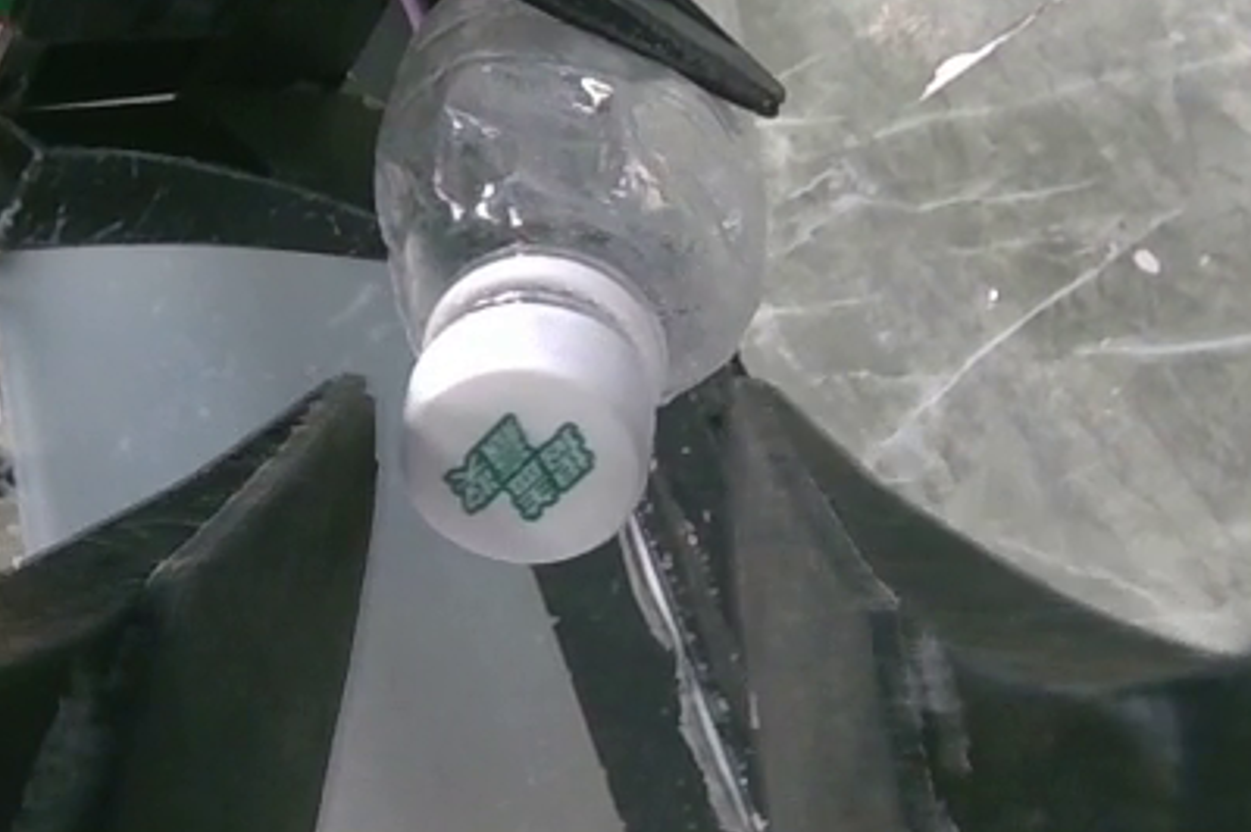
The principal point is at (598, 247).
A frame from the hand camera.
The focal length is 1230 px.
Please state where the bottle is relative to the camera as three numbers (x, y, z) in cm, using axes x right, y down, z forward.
-0.4, -0.8, 17.1
